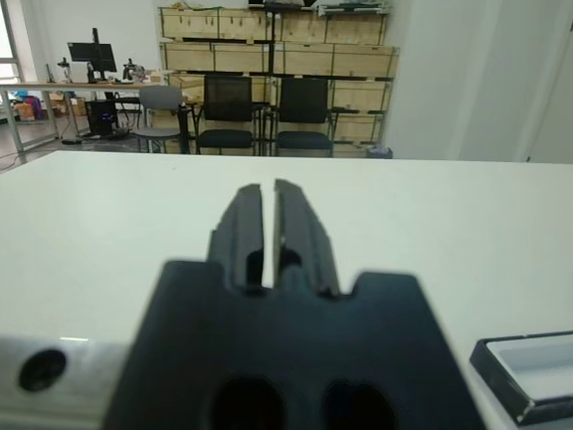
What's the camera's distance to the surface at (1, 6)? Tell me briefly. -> Roughly 3.49 m.
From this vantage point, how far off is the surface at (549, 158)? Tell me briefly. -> About 2.13 m.
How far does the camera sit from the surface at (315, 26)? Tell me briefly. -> Close to 2.93 m.
